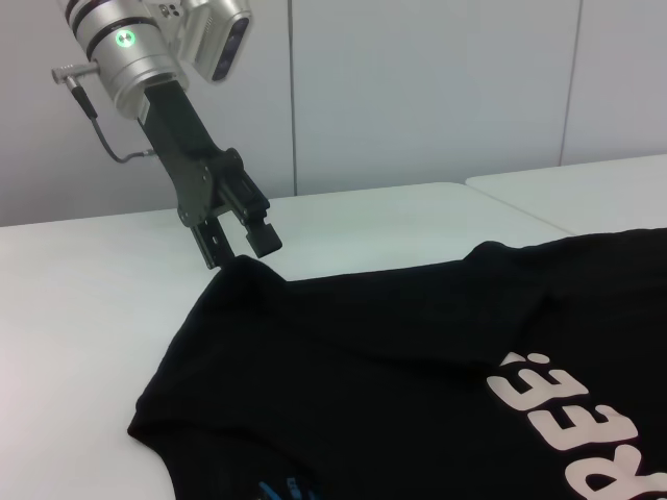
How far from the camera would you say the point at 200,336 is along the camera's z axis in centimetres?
43.6

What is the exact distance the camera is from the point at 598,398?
37.6cm

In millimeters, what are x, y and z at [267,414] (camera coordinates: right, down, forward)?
(-41, 92, 360)

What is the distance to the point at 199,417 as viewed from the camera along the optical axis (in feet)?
1.169

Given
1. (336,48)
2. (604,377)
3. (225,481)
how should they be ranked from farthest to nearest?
(336,48), (604,377), (225,481)

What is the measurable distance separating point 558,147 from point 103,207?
624 millimetres

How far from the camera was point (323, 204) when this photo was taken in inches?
29.37

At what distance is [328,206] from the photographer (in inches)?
29.01

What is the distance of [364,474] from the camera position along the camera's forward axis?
31.4 centimetres

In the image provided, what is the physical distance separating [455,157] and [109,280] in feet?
1.681

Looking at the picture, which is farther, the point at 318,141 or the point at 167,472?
the point at 318,141

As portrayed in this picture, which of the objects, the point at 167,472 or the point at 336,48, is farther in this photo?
the point at 336,48

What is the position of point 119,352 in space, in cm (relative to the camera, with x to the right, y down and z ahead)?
(-15.0, 6.9, 43.4)

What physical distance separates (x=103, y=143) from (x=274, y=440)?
0.522 metres

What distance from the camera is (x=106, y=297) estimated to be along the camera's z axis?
515mm

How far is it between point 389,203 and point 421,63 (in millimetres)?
203

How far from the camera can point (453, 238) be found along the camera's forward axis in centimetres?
63.6

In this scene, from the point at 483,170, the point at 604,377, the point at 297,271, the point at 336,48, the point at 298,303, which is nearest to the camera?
the point at 604,377

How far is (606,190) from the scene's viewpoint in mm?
788

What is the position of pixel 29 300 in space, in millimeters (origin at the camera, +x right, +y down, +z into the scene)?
(-247, 39, 509)

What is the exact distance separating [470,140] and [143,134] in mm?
431

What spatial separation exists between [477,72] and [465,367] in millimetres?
543

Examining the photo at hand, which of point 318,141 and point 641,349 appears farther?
point 318,141
